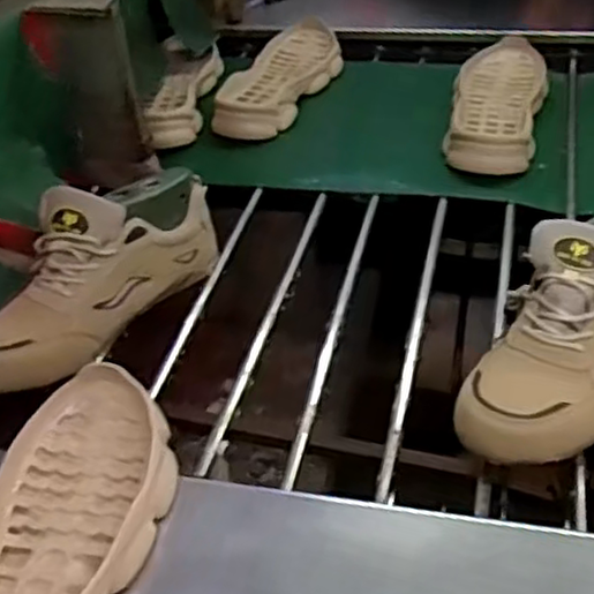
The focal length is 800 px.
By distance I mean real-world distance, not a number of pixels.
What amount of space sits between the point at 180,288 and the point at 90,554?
31.3 cm

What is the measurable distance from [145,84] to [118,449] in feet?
2.024

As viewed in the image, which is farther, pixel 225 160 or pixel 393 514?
pixel 225 160

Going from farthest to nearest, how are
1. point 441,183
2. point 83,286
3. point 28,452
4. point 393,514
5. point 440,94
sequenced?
point 440,94
point 441,183
point 83,286
point 28,452
point 393,514

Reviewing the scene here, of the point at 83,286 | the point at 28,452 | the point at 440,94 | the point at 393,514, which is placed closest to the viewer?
the point at 393,514

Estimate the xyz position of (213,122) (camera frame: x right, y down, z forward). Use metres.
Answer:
(-0.107, -0.226, 1.025)

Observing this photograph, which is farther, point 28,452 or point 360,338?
point 360,338

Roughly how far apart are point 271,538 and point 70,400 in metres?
0.190

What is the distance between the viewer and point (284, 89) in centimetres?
106.1

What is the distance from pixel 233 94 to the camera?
1.050 m

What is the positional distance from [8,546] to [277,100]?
2.204 feet

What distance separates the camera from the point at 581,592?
1.602 ft

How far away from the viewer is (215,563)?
537 millimetres

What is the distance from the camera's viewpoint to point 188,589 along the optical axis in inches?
20.79

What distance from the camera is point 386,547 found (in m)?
0.516

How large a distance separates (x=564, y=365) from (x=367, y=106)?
56.7 cm

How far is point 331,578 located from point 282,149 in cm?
60.6

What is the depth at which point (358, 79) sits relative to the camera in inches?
43.70

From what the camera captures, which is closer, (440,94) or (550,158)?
(550,158)

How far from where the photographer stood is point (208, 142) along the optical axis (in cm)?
102.3

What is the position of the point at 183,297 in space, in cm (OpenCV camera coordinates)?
(-11.2, 0.0, 79.6)

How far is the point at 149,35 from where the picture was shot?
1.077m

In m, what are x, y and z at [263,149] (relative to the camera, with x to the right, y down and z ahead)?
(-0.042, -0.187, 1.000)
